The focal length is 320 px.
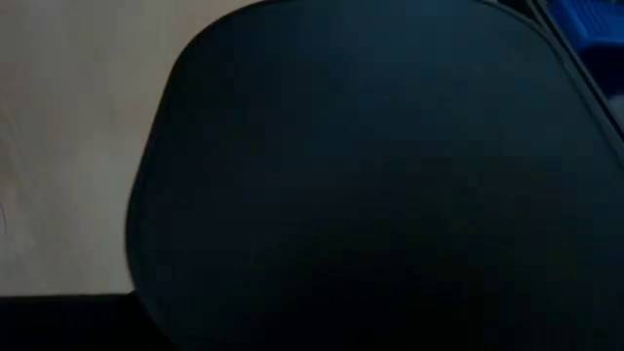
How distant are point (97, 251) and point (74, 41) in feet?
0.428

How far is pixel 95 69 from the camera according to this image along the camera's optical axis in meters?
0.189

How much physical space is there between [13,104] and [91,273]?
105 mm

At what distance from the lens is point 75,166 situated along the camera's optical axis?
0.171 metres

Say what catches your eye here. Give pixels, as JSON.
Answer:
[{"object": "black box", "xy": [370, 175]}]

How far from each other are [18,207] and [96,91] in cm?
7.5

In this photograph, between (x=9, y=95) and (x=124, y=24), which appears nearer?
(x=9, y=95)

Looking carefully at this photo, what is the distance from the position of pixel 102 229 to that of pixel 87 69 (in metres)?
0.099

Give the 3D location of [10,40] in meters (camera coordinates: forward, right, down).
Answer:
(0.182, -0.178, -0.080)

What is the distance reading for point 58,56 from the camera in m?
0.186

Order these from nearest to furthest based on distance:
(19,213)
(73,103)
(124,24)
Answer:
(19,213) → (73,103) → (124,24)

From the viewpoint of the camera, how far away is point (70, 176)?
16.9 centimetres

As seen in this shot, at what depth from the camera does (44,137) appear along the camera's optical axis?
171 mm

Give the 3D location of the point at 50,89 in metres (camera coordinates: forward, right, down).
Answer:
(0.180, -0.153, -0.051)

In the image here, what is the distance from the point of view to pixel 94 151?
0.575 ft

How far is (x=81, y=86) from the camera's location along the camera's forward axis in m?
0.184

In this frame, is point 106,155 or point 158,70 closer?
point 106,155

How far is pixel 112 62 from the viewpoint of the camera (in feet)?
0.632
